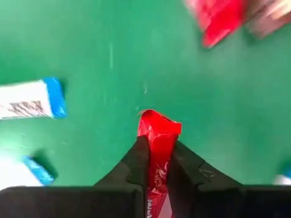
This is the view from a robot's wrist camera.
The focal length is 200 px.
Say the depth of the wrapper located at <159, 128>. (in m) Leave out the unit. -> 0.092
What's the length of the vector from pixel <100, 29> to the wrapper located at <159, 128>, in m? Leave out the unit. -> 0.114
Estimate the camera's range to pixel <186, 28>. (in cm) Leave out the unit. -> 15.0
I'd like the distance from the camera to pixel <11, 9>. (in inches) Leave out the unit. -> 7.0
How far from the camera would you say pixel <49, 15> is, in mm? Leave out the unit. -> 172
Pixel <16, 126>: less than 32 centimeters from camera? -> yes
